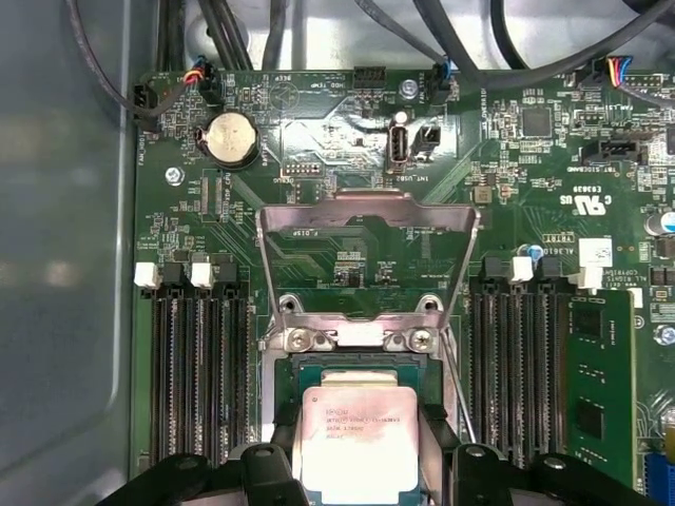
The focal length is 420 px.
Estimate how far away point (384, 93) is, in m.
0.170
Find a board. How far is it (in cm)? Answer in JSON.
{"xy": [517, 152], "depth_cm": 16.8}
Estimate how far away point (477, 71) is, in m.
0.150
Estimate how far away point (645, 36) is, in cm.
18.0
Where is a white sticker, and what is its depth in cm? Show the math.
Pixel: (594, 250)
Edges: (579, 253), (612, 253)
Apparent span = 612 - 579 = 33 px
Real span ≈ 1.3 cm
Distance = focal length × real span / apparent span = 420 × 1.3 / 33 = 16.5 cm
